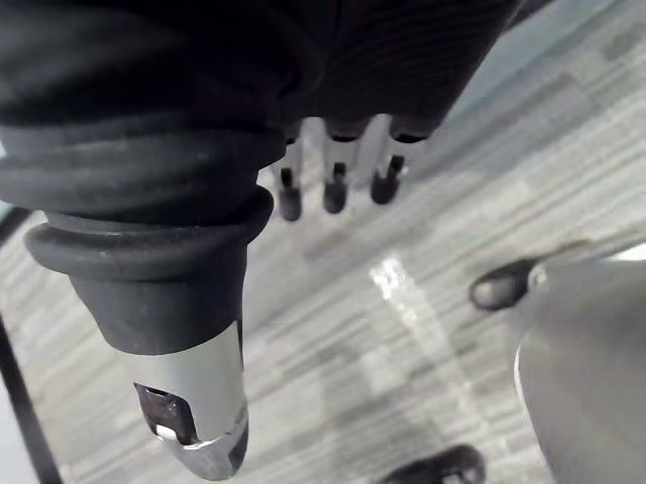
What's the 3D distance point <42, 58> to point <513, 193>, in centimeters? 60.6 cm
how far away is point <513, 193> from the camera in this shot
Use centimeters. 51.3 cm
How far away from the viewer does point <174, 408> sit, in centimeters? 7.8 cm
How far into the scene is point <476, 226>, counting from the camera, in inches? 20.9 in
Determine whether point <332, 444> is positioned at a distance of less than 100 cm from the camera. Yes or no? yes
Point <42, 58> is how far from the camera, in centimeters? 4.0 cm
